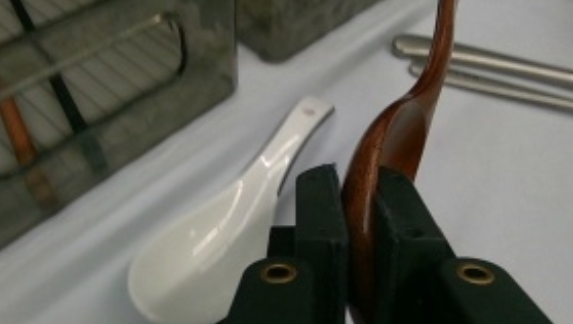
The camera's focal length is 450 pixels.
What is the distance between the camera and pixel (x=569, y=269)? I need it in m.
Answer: 0.183 metres.
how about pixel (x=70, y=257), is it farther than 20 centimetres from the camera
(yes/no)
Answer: No.
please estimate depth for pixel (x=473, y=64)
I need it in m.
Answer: 0.256 metres.
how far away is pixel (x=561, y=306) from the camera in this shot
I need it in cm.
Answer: 17.2 centimetres.
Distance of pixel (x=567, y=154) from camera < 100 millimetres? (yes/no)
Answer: No.
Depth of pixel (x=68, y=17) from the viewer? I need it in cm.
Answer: 13.8 centimetres.
